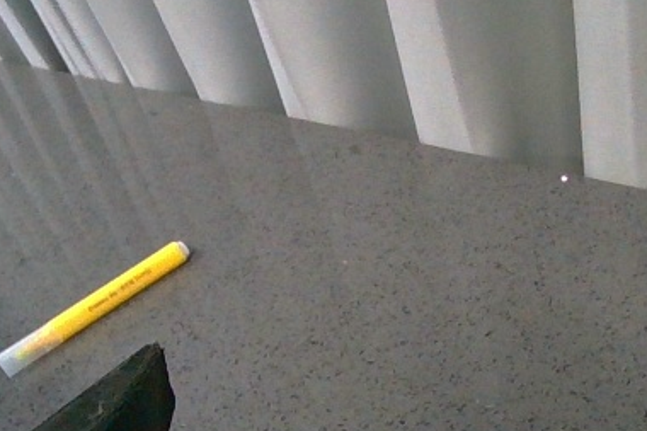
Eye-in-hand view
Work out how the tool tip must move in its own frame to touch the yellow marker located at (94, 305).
19.9 cm to the left / 20.7 cm down / 28.1 cm forward.
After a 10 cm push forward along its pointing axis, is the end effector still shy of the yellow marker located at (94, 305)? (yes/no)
Yes.
